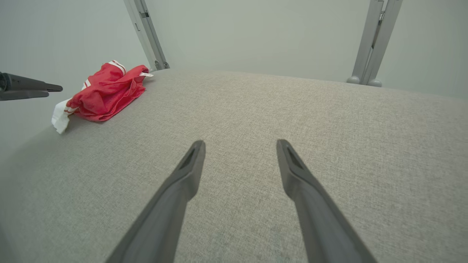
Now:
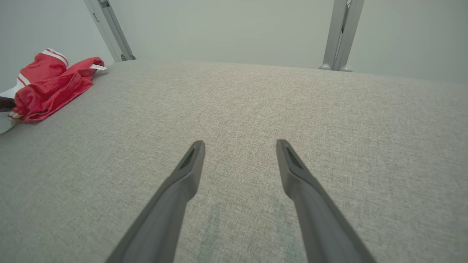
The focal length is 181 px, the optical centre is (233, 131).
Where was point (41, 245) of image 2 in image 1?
[130, 225]
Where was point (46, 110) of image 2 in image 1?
[110, 111]
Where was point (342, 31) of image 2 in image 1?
[372, 46]
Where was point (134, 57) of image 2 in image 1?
[167, 64]
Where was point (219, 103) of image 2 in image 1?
[266, 114]
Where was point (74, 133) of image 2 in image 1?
[141, 133]
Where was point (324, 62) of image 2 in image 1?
[353, 74]
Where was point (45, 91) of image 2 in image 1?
[109, 95]
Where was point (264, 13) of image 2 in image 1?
[296, 26]
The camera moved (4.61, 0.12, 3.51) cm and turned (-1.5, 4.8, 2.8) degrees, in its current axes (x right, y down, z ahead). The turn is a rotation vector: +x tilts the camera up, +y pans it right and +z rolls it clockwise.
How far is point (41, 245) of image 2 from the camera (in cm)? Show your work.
Same point in image 1: (130, 225)
Lens distortion: too large to triangulate
Estimated depth ≈ 14.1 cm
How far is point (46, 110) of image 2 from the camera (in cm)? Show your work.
Same point in image 1: (110, 111)
Lens distortion: too large to triangulate
Estimated depth ≈ 30.1 cm
